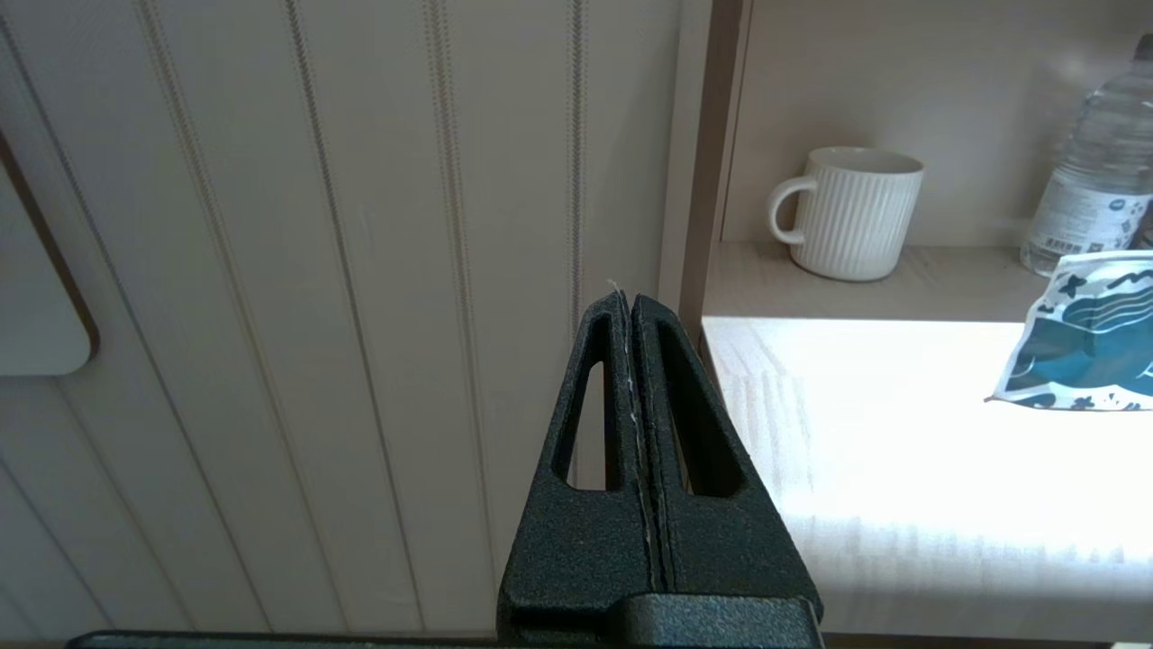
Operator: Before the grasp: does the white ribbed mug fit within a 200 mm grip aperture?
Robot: yes
